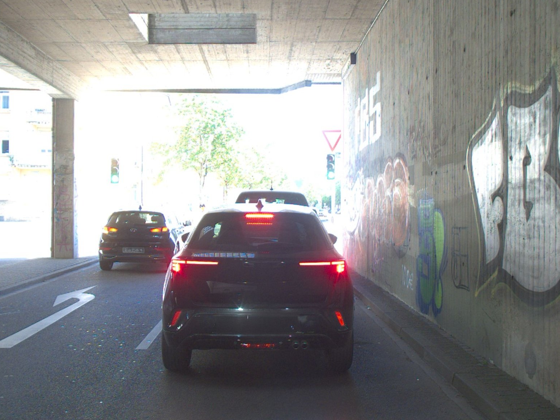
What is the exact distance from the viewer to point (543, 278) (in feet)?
15.1

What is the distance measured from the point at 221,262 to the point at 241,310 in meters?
0.43

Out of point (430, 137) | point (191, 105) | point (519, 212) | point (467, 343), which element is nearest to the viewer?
point (519, 212)

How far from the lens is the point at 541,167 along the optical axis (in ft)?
15.3

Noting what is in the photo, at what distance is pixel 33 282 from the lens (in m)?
11.1

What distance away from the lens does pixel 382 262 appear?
10.8 metres

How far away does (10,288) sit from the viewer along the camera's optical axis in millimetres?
10151

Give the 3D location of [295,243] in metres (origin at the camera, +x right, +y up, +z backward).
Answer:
(0.13, -0.28, -5.09)

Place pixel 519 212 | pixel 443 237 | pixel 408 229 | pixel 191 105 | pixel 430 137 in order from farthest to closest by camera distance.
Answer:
pixel 191 105 → pixel 408 229 → pixel 430 137 → pixel 443 237 → pixel 519 212

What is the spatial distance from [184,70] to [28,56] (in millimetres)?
3905

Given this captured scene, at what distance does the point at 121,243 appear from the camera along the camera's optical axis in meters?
13.0

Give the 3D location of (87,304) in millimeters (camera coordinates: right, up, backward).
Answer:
(-2950, -1380, -8991)

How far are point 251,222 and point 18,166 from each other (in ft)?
151

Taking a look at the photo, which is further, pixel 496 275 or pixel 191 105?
pixel 191 105

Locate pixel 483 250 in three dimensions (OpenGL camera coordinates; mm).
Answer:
(2047, -388, -5855)

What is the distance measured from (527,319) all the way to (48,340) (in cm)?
504

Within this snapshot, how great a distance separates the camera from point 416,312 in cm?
799

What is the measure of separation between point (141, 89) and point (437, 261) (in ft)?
40.5

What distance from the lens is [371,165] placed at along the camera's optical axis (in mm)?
11811

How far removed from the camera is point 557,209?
439cm

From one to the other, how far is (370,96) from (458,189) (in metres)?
5.75

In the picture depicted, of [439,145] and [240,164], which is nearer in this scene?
[439,145]

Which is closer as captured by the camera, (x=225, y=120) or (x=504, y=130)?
(x=504, y=130)
